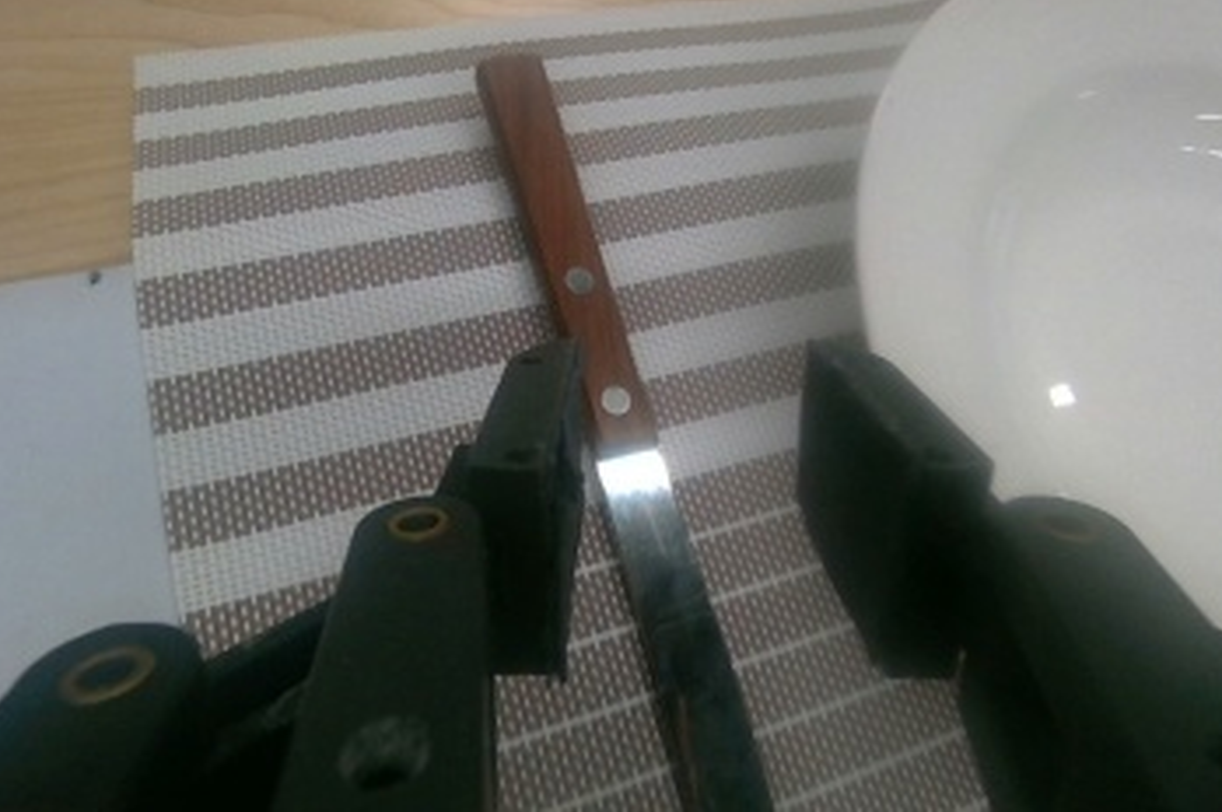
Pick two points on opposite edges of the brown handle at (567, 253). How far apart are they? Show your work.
Actual size ≈ 1.3 cm
Edges: (539, 262), (596, 245)
Size in the image = √((596 − 539)² + (262 − 245)²) = 59 px
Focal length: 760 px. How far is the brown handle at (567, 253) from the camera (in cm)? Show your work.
Depth = focal length × actual size ÷ size in the image = 760 × 1.3 ÷ 59 = 16.7 cm
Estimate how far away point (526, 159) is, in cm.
17.0
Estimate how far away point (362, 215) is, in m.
0.167
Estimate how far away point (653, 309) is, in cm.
17.0
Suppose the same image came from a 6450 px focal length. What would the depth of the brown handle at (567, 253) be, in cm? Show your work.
Depth = focal length × actual size ÷ size in the image = 6450 × 1.3 ÷ 59 = 142.1 cm
